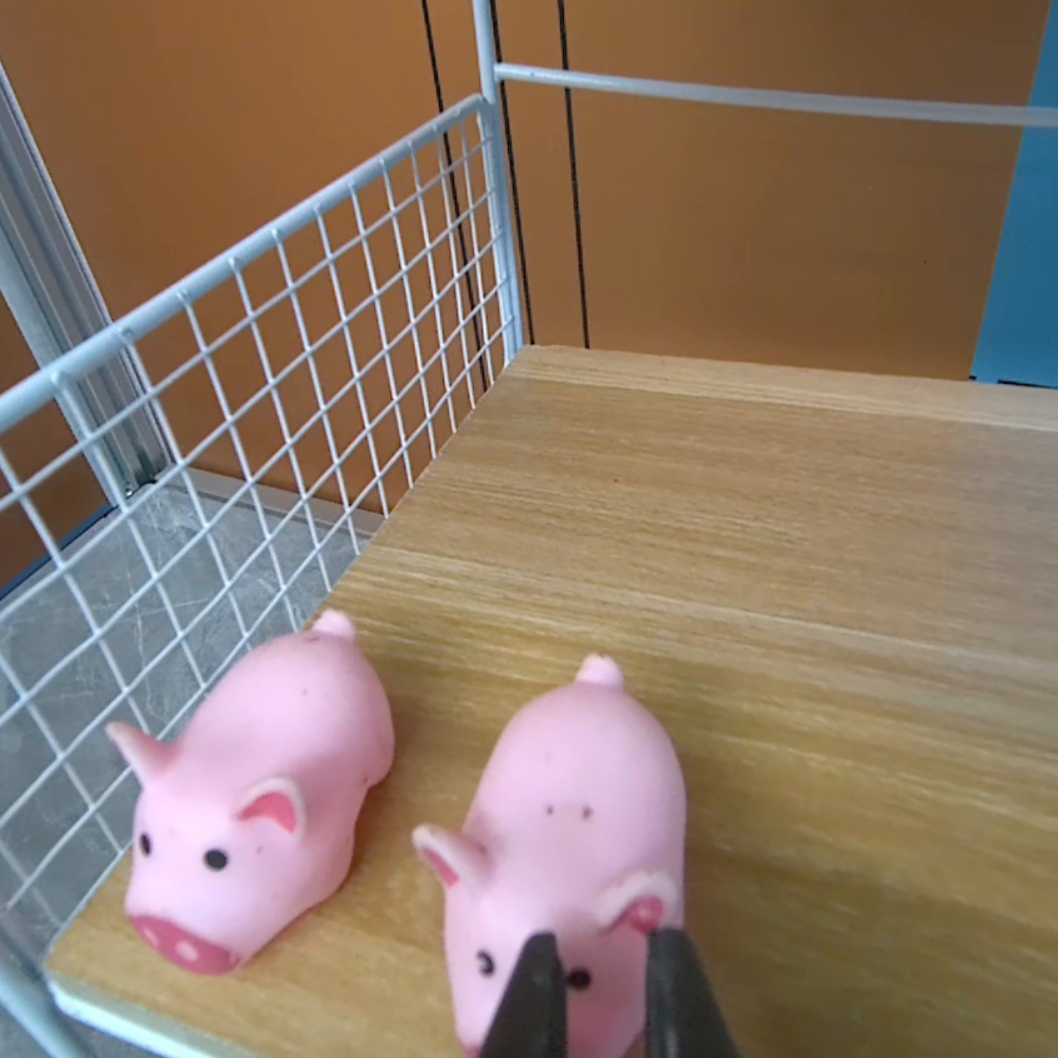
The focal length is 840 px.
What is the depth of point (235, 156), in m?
0.501
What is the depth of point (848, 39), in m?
0.348
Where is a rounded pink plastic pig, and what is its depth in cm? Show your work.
Location: (573, 794)
Endpoints: (445, 908), (686, 852)
Apparent size = sqrt((686 - 445)**2 + (908 - 852)**2) = 247 px
Real size ~ 2.9 cm
Depth = focal length * real size / apparent size = 840 * 2.9 / 247 = 9.9 cm
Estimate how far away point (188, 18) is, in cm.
45.9
